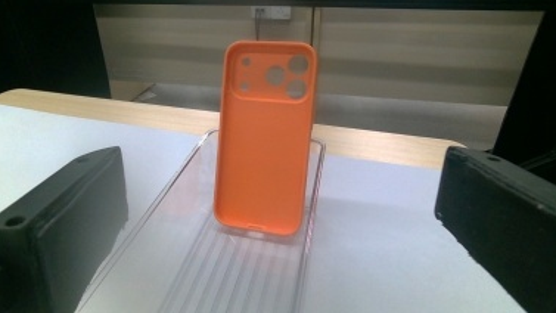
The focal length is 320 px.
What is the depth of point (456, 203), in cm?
8.3
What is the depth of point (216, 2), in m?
1.014
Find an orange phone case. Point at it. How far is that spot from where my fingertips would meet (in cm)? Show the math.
Where the fingertips would meet: at (276, 160), depth ≈ 11.2 cm
Orange phone case: at (270, 68), depth ≈ 26.0 cm
Forward = object depth − fingertip depth = 26.0 − 11.2 = 14.8 cm
Right of the fingertips ≈ 0.7 cm
Down from the fingertips ≈ -6.3 cm
Distance = √(forward² + right² + down²) = √(14.8² + 0.7² + (-6.3)²) = 16.1 cm
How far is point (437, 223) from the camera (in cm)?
27.1
